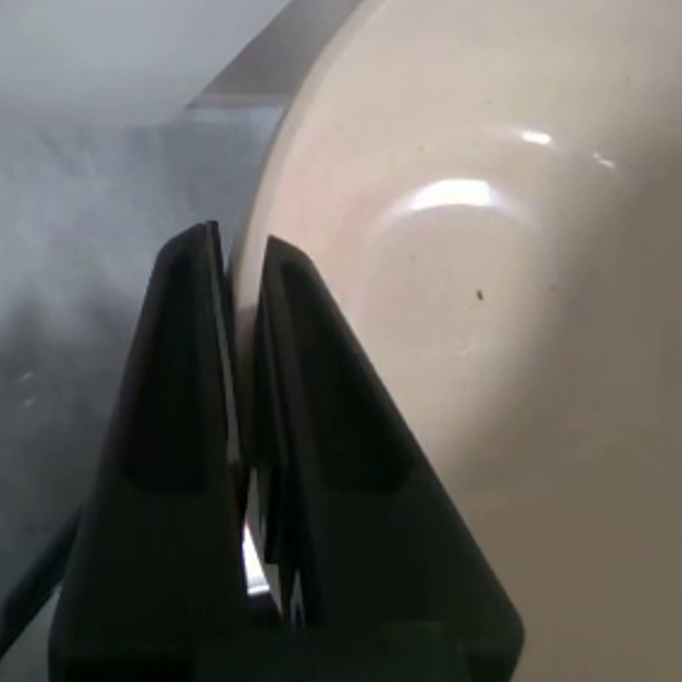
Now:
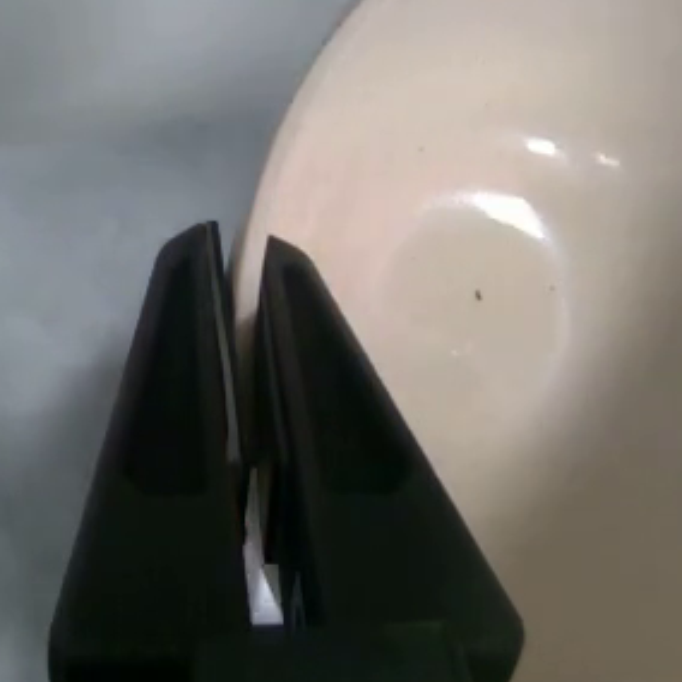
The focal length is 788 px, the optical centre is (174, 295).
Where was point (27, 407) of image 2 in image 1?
out of view
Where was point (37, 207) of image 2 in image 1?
out of view
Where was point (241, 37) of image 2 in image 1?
[149, 55]
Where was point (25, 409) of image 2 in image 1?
out of view
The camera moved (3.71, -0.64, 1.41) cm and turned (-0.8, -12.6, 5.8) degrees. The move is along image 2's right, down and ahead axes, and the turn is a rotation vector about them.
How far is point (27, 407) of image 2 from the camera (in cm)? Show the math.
In image 1: out of view, so can't triangulate
Depth ≈ 70.9 cm
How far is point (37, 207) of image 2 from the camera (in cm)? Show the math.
In image 1: out of view, so can't triangulate
Depth ≈ 71.4 cm
